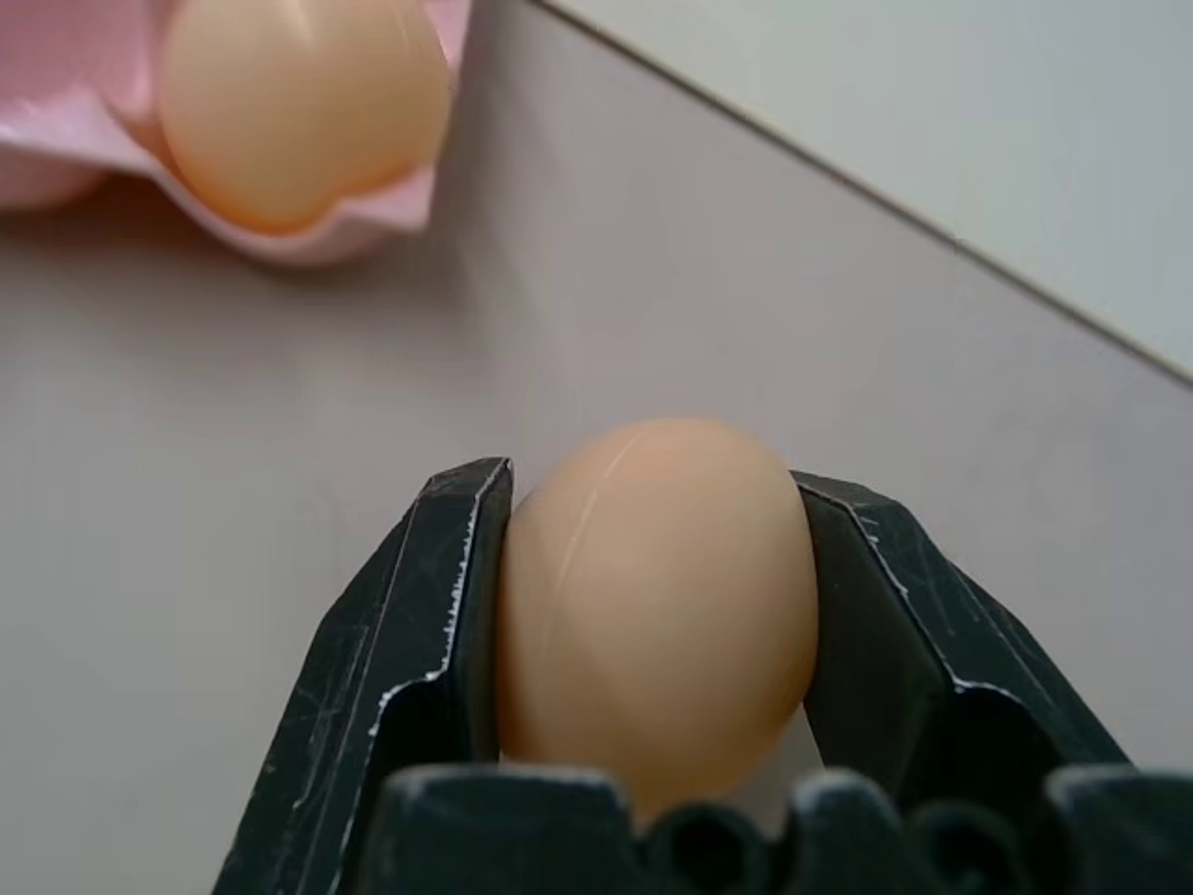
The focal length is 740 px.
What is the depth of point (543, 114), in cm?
15.0
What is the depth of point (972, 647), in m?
0.062
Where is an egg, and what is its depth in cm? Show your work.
Pixel: (295, 103)
Opposite edges: (159, 116), (448, 116)
Size in the image = 448 - 159 = 289 px
True size ≈ 4.0 cm
Depth = focal length * true size / size in the image = 740 * 4.0 / 289 = 10.2 cm
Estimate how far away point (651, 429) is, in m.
0.086
